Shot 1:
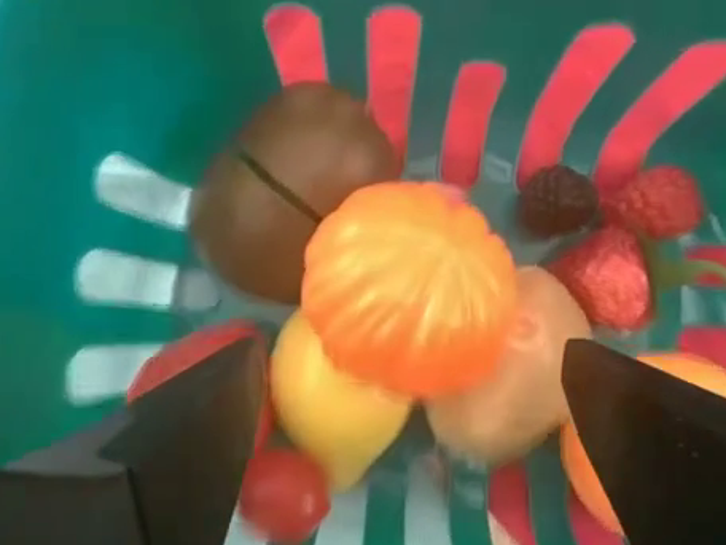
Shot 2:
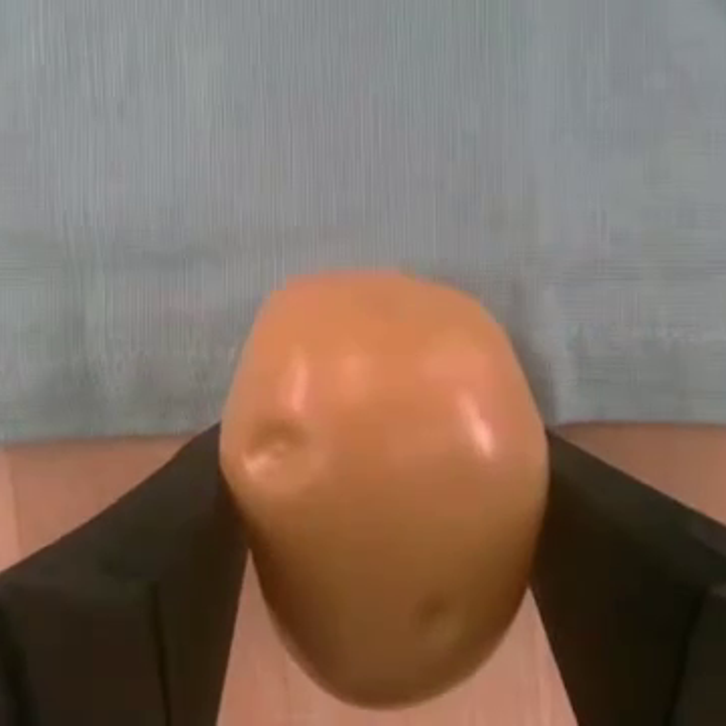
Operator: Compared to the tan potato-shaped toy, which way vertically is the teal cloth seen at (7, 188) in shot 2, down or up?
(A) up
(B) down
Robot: A
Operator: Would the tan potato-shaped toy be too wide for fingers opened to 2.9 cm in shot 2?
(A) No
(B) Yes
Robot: B
